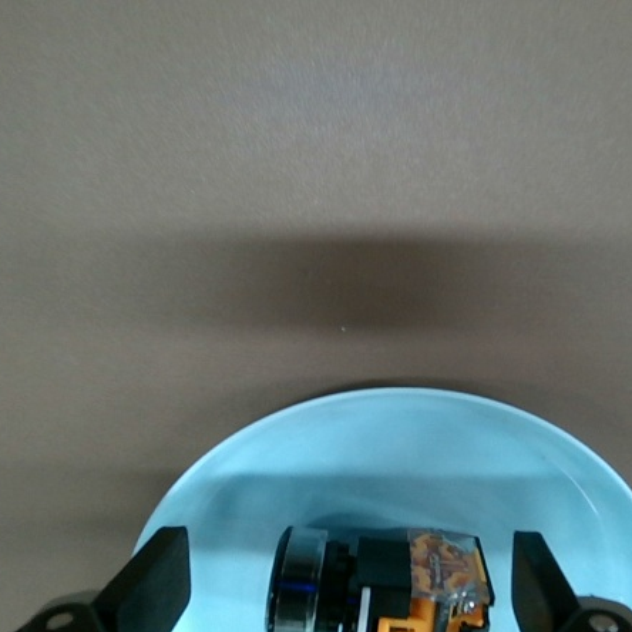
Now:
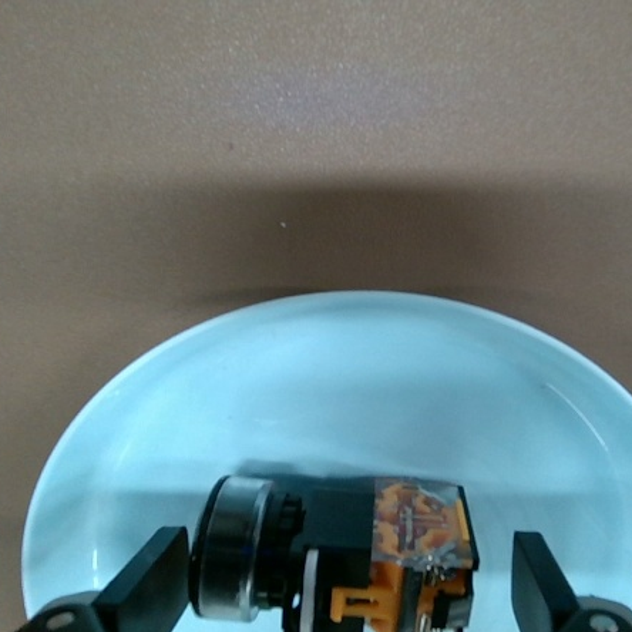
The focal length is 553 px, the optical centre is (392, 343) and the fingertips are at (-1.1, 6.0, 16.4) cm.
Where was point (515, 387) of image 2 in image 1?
[520, 458]
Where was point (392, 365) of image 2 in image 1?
[423, 440]
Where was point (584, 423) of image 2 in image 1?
[575, 487]
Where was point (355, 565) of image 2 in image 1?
[398, 600]
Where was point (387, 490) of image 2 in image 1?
[418, 539]
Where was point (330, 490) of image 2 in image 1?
[373, 539]
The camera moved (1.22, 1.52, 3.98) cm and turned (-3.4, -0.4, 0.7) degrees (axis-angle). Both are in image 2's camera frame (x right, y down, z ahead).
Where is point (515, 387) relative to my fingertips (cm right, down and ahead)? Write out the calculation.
In image 1: (520, 458)
Lens distortion: small
With the camera's turn undone = (520, 458) rotated by (3.4, 0.4, -0.7) degrees = (524, 423)
Parallax in y = 423 - 387 = 36 px
Pixels from centre = 423 - 343 = 80 px
Depth = (focal length · move down - pixels from centre · move ahead) / parallax = (553 · 1.52 - 80 · 3.98) / 36 = (840.56 - 318.4) / 36 = 522.16 / 36 = 14.5 cm
Right of the camera = (x - centre x) · depth / focal length = (515 - 392) · 14.5 / 553 = 3.2 cm
Down from the camera = (y - centre y) · depth / focal length = (387 - 343) · 14.5 / 553 = 1.2 cm
Offset = (right, down, depth) - fingertips = (3.2, 1.2, 14.5) - (-1.1, 6.0, 16.4) = (4.3, -4.8, -1.9) cm
Between the fingers? no
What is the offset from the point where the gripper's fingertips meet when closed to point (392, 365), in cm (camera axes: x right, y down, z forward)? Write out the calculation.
In image 1: (423, 440)
Lens distortion: small
With the camera's turn undone = (423, 440) rotated by (3.4, 0.4, -0.7) degrees = (428, 406)
Parallax in y = 406 - 365 = 41 px
Pixels from centre = 406 - 343 = 63 px
Depth = (focal length · move down - pixels from centre · move ahead) / parallax = (553 · 1.52 - 63 · 3.98) / 41 = (840.56 - 250.74) / 41 = 589.82 / 41 = 14.4 cm
Right of the camera = (x - centre x) · depth / focal length = (392 - 392) · 14.4 / 553 = 0.0 cm
Down from the camera = (y - centre y) · depth / focal length = (365 - 343) · 14.4 / 553 = 0.6 cm
Offset = (right, down, depth) - fingertips = (0.0, 0.6, 14.4) - (-1.1, 6.0, 16.4) = (1.1, -5.4, -2.0) cm
Between the fingers? no
